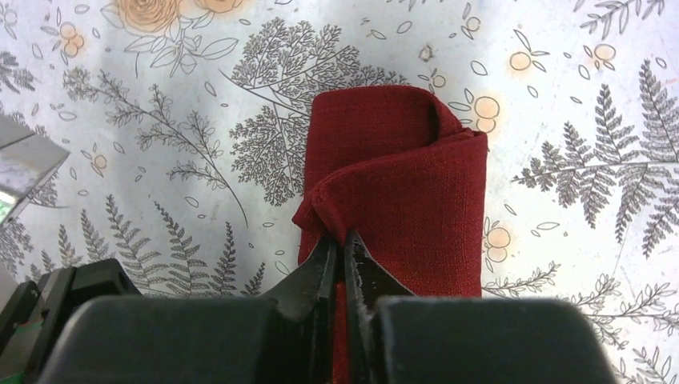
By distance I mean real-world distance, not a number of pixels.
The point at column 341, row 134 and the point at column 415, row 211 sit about 0.044 m from each other.
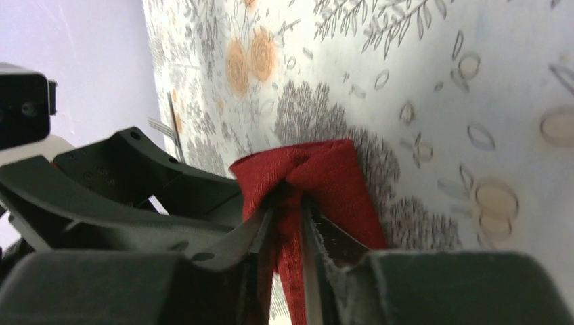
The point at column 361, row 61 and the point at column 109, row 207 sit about 0.133 m from each other.
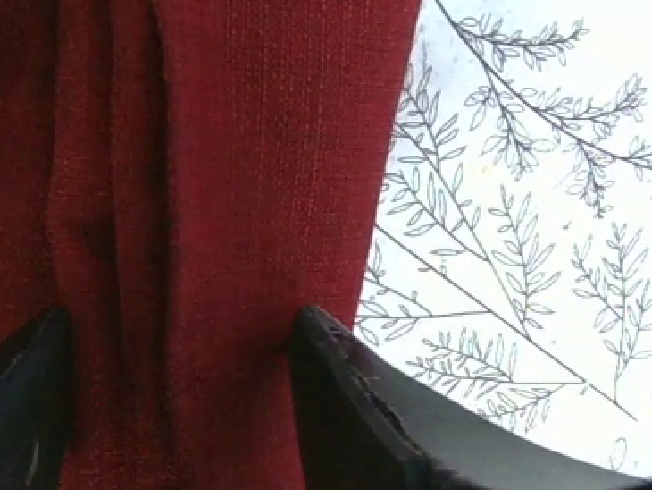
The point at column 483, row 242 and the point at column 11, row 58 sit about 0.120 m from each other.
